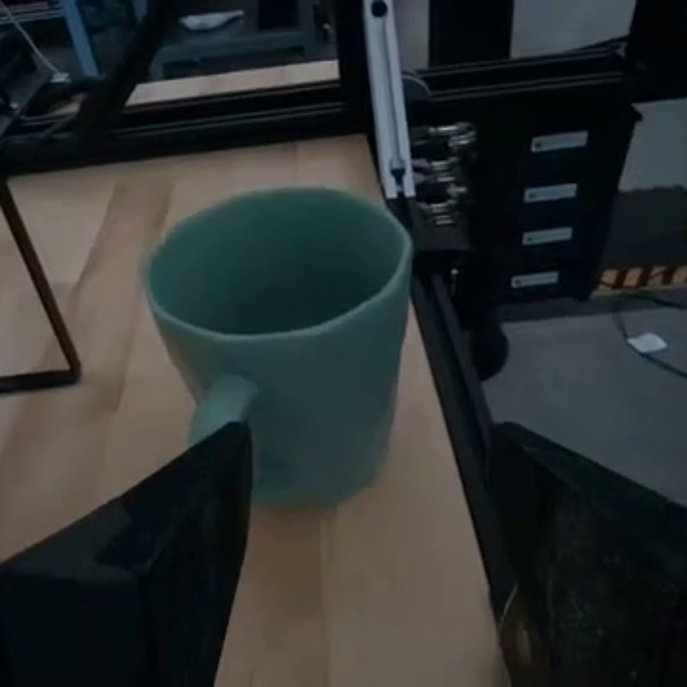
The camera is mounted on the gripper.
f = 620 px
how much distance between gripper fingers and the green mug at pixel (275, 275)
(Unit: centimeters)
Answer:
14.6
